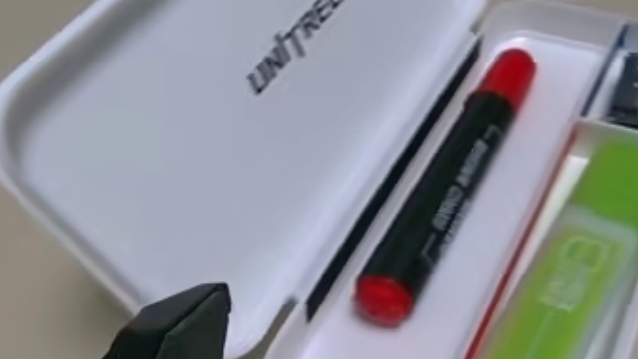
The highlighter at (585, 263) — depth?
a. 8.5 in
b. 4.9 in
a
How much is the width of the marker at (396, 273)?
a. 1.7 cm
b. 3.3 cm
a
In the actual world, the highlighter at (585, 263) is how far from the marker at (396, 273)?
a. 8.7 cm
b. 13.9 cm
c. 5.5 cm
c
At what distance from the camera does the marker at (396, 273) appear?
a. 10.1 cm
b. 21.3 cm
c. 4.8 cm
b
